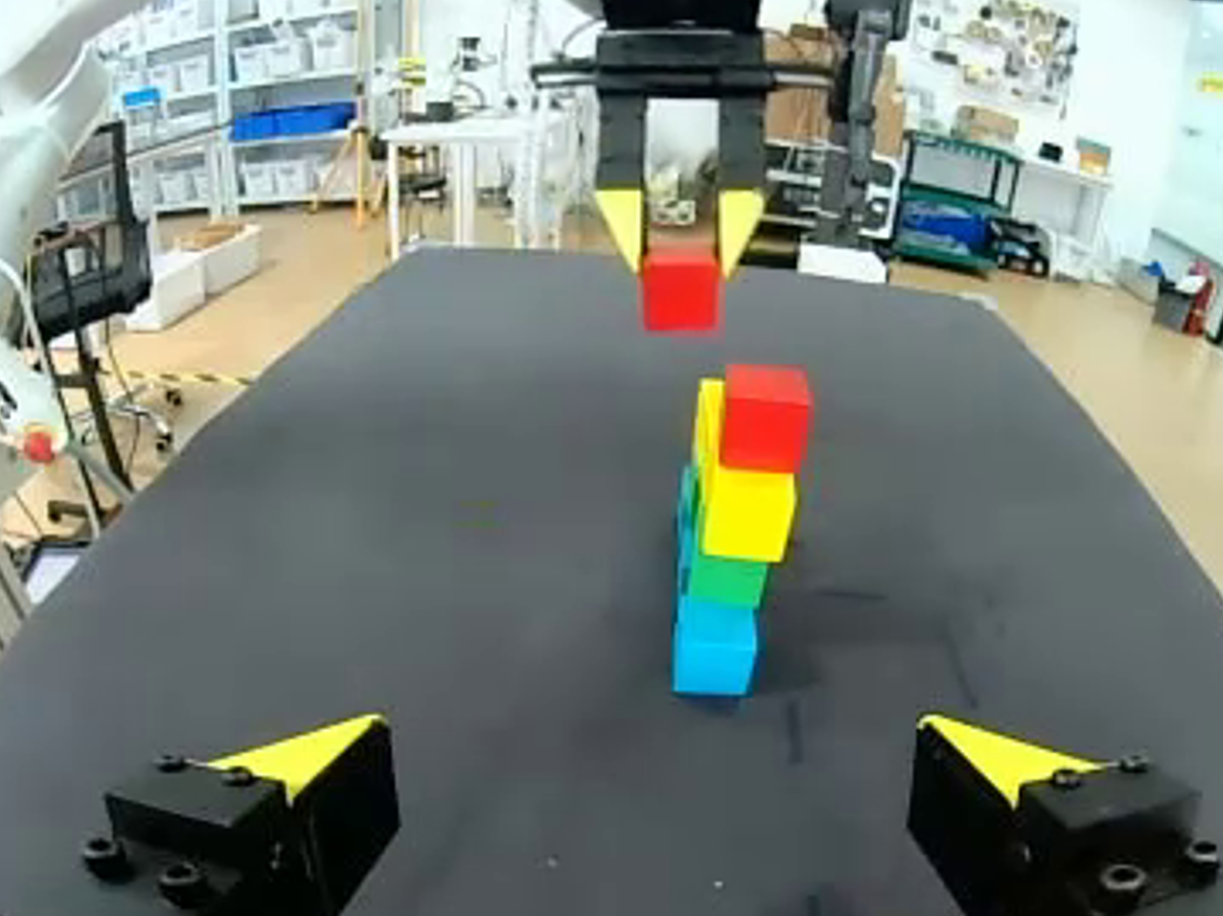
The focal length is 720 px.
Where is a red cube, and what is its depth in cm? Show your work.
Location: (768, 400)
Opposite edges: (725, 415), (809, 423)
Size in the image = √((809 − 725)² + (423 − 415)²) = 84 px
Actual size ≈ 3.1 cm
Depth = focal length × actual size / size in the image = 720 × 3.1 / 84 = 26.6 cm
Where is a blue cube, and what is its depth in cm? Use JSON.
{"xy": [713, 638], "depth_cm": 27.6}
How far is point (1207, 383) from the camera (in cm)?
300.2
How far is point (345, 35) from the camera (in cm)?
341.7
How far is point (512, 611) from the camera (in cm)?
31.8
